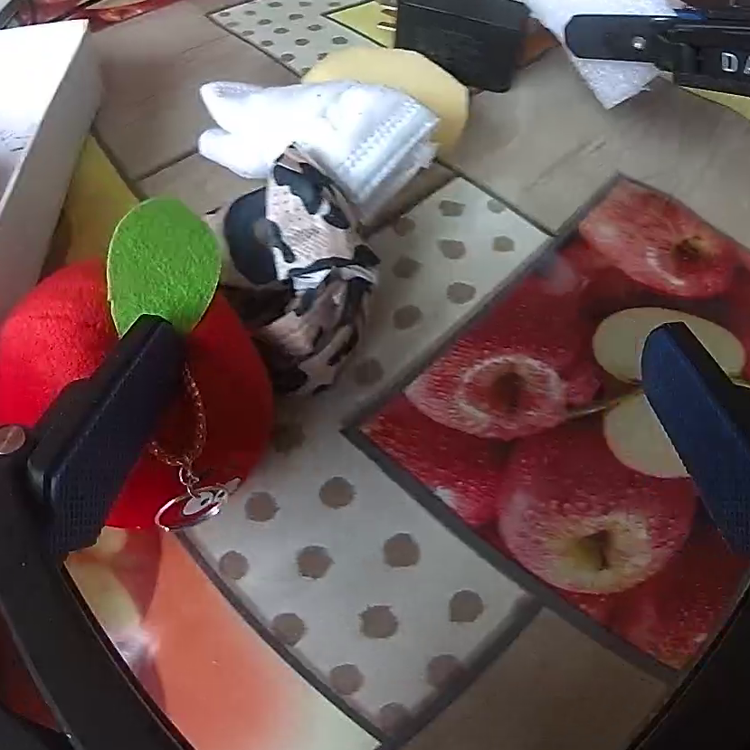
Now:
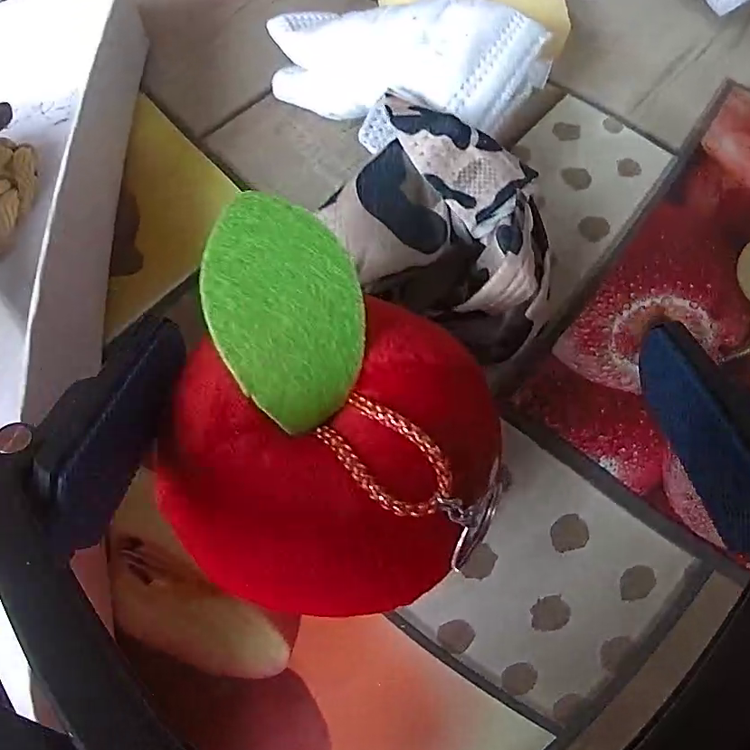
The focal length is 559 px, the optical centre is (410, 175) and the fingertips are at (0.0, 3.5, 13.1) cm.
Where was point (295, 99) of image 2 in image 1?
[217, 158]
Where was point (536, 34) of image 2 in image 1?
[423, 119]
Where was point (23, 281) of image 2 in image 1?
out of view
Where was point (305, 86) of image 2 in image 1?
[226, 146]
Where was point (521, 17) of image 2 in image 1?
[413, 103]
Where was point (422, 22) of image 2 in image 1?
[324, 99]
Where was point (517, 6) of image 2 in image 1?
[412, 94]
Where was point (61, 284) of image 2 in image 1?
out of view
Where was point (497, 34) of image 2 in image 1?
[386, 116]
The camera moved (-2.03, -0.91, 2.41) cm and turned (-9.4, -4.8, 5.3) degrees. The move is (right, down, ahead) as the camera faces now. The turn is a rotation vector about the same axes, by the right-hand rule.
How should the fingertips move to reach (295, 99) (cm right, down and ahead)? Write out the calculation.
In image 1: (217, 158)
Lens distortion: too large to triangulate
Depth ≈ 17.9 cm
Right of the camera = (x − centre x) × depth / focal length = (295 − 410) × 17.9 / 559 = -3.7 cm
Down from the camera = (y − centre y) × depth / focal length = (99 − 175) × 17.9 / 559 = -2.4 cm
Offset = (right, down, depth) − fingertips = (-3.7, -2.4, 17.9) − (0.0, 3.5, 13.1) = (-3.7, -5.9, 4.8) cm
Would closing now pinch that exact spot? no
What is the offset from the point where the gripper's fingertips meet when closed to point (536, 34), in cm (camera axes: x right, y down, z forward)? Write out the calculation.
In image 1: (423, 119)
Lens distortion: small
Corrected for the turn = (423, 119) rotated by (9.4, 4.8, -5.3) degrees = (461, 20)
Parallax in x = 461 − 536 = -75 px
Pixels from centre = 461 − 410 = 51 px
Depth = (focal length × move right − pixels from centre × move ahead) / parallax = (559 × (-2.03) − 51 × 2.41) / (-75) = (-1134.77 − 122.91) / (-75) = -1257.68 / (-75) = 16.8 cm
Right of the camera ≈ 3.9 cm
Down from the camera ≈ -4.4 cm
Offset = (right, down, depth) − fingertips = (3.9, -4.4, 16.8) − (0.0, 3.5, 13.1) = (3.9, -7.9, 3.7) cm
Would closing now pinch that exact spot? no
